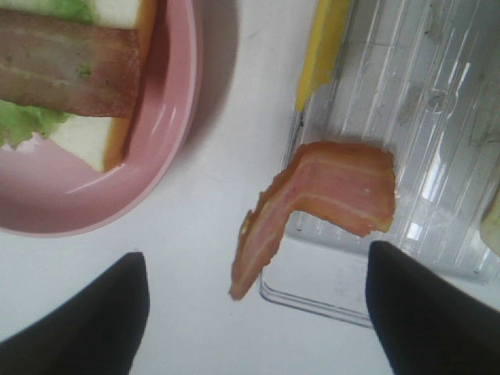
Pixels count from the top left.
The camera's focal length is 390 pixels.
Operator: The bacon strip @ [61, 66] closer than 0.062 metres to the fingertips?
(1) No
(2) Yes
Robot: (1) No
